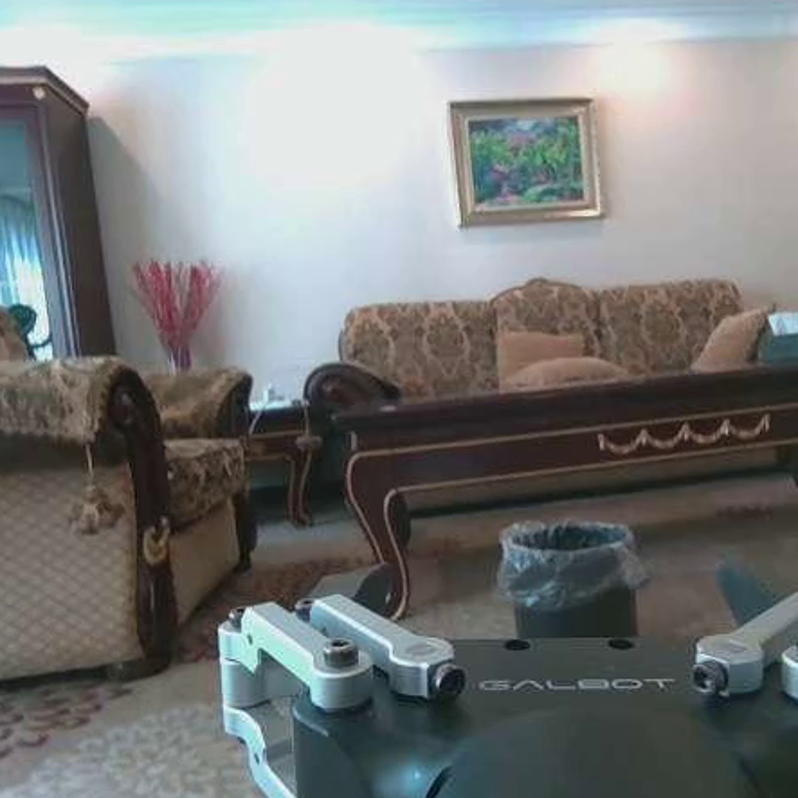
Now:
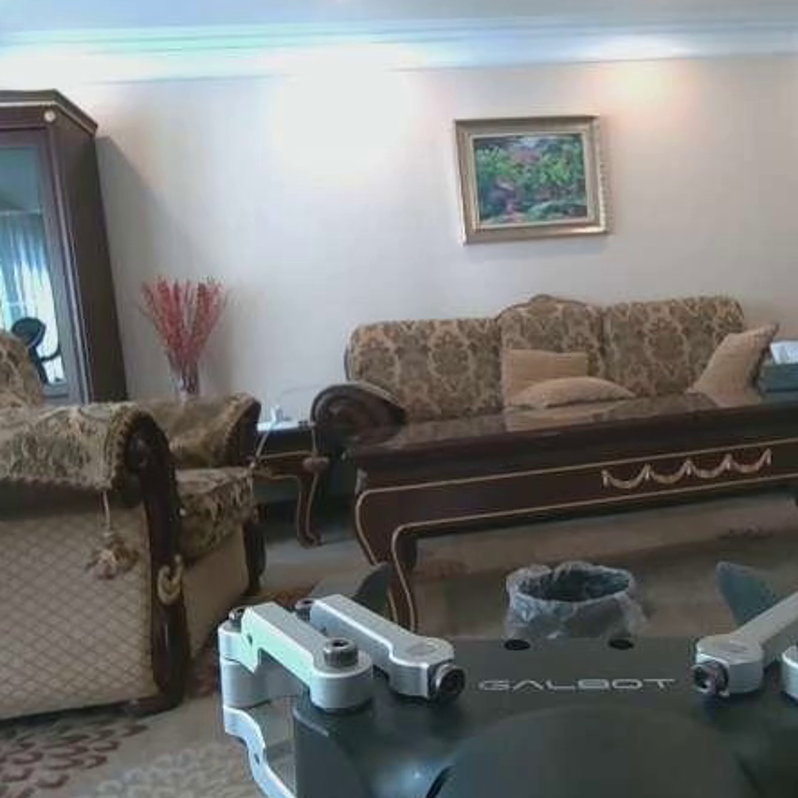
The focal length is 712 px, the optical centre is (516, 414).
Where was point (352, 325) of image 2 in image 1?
[346, 308]
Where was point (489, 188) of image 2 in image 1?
[484, 171]
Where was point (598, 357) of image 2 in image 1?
[595, 340]
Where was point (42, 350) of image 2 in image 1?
[33, 337]
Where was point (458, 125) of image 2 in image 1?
[453, 107]
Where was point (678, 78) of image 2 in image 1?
[675, 61]
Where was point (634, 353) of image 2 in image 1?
[631, 336]
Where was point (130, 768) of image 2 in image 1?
[113, 728]
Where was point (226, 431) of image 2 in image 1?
[216, 403]
